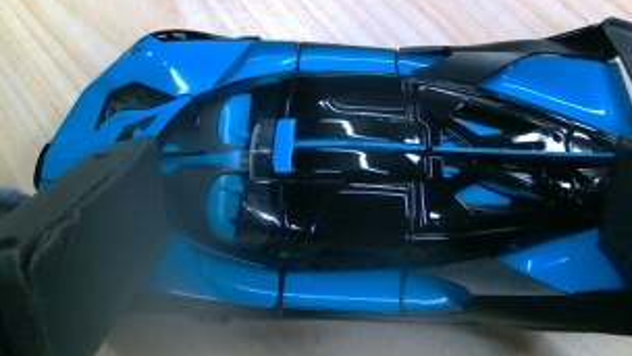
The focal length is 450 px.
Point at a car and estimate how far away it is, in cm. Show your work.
Location: (387, 175)
Edge pixels: (367, 316), (382, 48)
Apparent span = sqrt((382 - 367)^2 + (316 - 48)^2) = 268 px
Actual span: about 5.7 cm
Distance = focal length * actual span / apparent span = 450 * 5.7 / 268 = 9.6 cm
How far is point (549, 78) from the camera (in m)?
0.09
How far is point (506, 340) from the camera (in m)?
0.11
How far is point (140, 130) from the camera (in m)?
0.10
